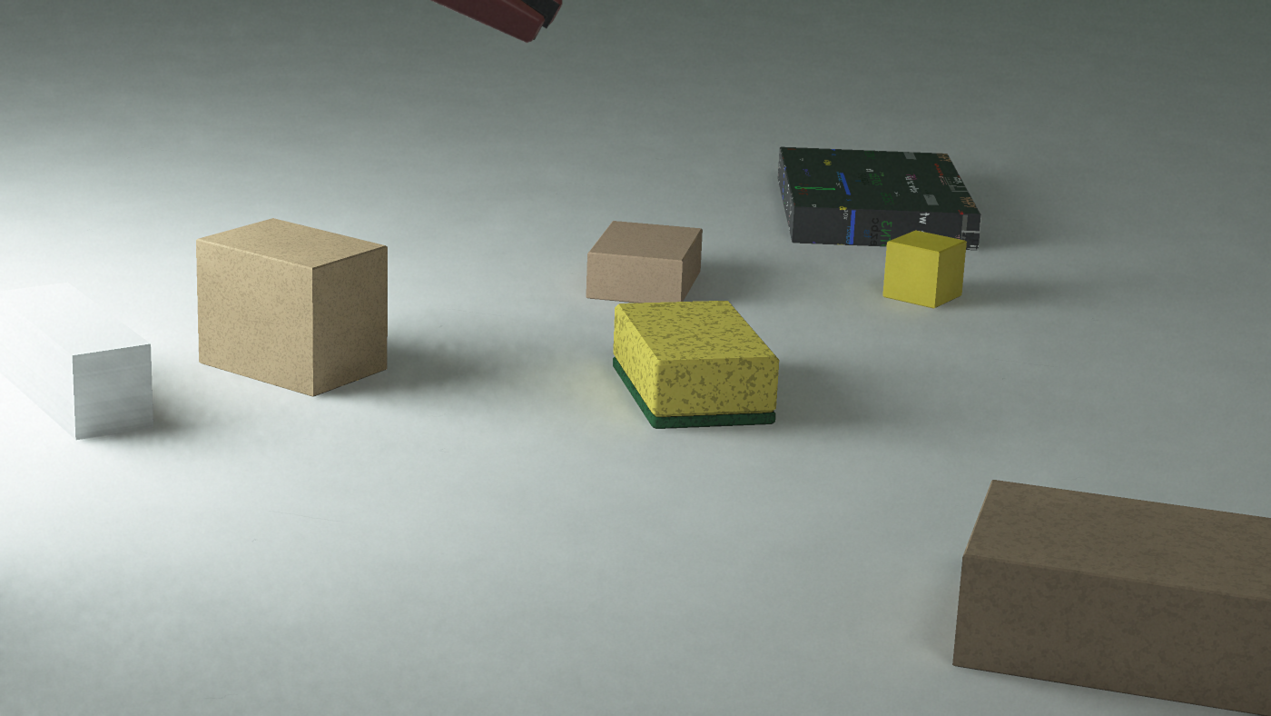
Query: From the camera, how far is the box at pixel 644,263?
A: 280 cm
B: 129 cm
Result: B: 129 cm
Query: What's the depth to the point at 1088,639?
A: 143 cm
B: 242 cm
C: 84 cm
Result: C: 84 cm
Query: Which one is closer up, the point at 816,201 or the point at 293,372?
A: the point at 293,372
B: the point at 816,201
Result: A: the point at 293,372
